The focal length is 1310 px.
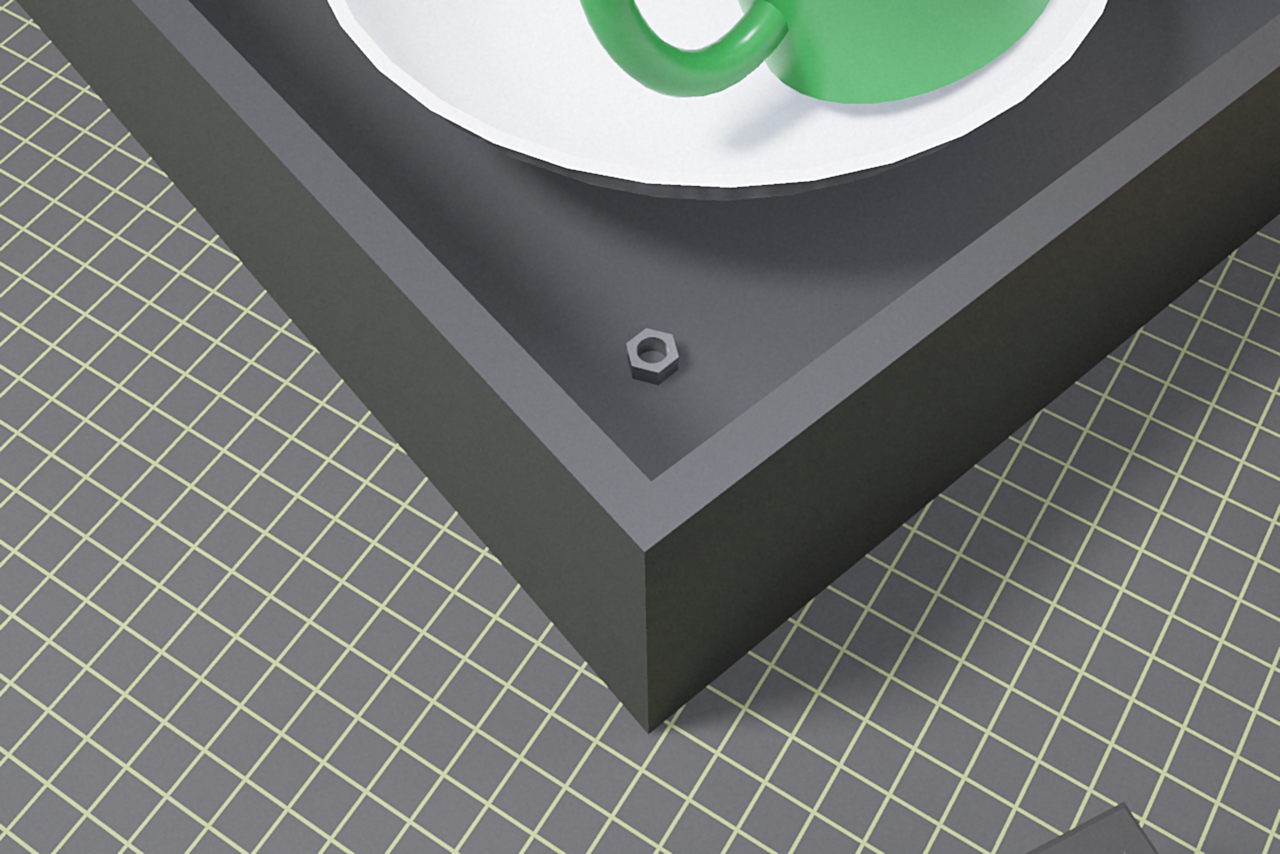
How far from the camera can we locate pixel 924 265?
0.925 ft

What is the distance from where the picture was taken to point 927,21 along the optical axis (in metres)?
0.27

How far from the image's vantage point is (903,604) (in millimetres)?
245

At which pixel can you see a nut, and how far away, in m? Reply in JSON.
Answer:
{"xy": [652, 344], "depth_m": 0.269}

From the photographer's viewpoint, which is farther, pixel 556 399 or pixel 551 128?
pixel 551 128

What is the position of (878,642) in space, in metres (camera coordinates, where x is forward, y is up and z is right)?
(0.241, -0.040, 0.044)

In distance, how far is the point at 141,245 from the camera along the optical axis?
0.29m

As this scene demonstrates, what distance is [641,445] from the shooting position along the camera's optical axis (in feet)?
0.85

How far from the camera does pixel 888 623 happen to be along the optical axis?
243 mm

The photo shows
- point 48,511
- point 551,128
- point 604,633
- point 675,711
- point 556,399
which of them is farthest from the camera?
point 551,128

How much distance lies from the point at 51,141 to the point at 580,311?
0.14 meters

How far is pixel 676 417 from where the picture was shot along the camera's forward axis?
0.26m

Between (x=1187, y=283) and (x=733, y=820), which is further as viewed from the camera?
(x=1187, y=283)

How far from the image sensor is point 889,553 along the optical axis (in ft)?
0.82

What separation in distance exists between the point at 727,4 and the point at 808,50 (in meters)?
0.05

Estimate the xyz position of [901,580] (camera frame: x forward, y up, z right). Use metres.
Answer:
(0.247, -0.029, 0.049)

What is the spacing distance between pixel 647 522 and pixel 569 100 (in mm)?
159

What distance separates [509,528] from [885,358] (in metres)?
0.08
